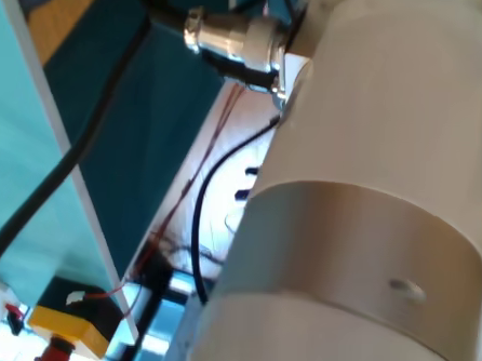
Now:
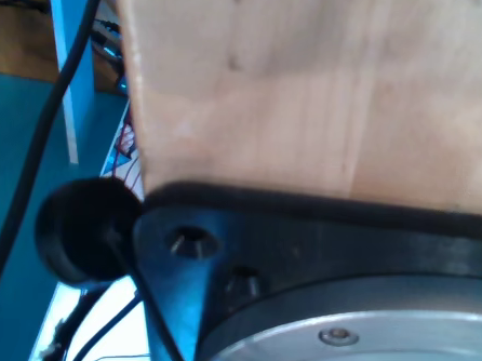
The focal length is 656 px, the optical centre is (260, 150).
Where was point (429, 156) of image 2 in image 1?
out of view
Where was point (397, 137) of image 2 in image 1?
out of view
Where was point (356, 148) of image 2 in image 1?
out of view
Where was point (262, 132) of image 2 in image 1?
out of view
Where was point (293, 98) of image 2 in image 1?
out of view
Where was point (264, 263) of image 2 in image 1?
out of view
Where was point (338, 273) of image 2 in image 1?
out of view
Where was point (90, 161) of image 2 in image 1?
hidden
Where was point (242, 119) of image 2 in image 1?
out of view
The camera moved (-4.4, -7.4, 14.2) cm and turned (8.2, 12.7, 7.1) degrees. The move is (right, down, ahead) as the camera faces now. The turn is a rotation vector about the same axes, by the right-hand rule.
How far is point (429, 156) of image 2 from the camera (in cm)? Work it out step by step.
Match in image 1: out of view, so can't triangulate
Depth by eye ≈ 12.5 cm
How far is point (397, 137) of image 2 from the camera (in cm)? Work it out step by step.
Match in image 1: out of view, so can't triangulate
Depth by eye ≈ 12.2 cm
